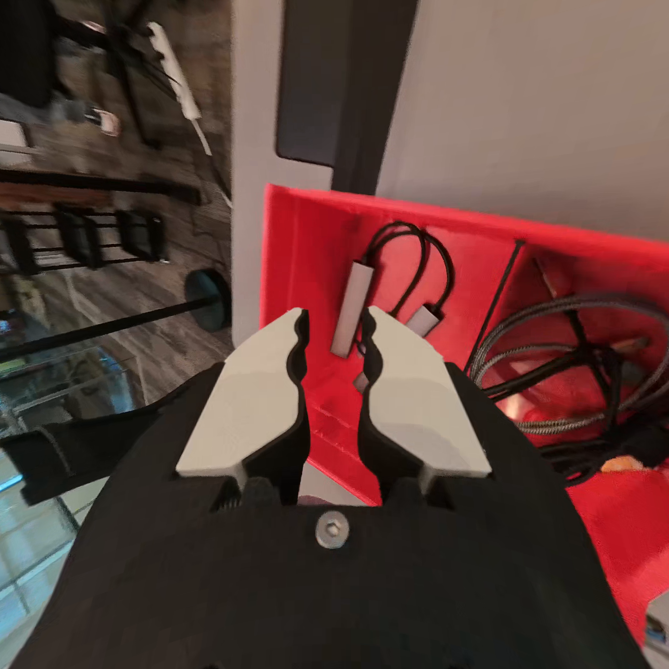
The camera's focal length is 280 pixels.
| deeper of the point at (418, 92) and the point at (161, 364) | the point at (161, 364) |
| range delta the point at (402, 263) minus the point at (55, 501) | -365.2 cm |
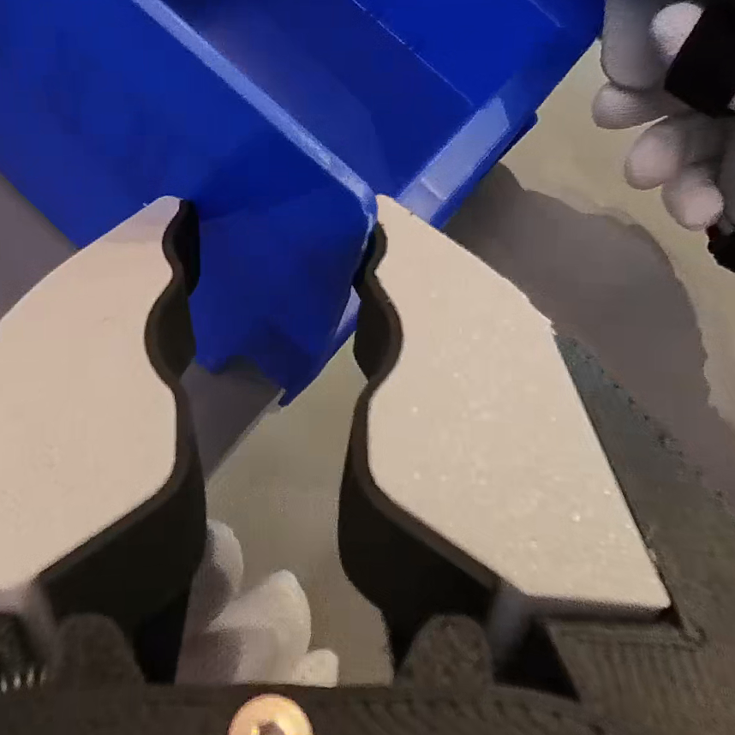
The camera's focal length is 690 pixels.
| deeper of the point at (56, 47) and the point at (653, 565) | the point at (56, 47) |
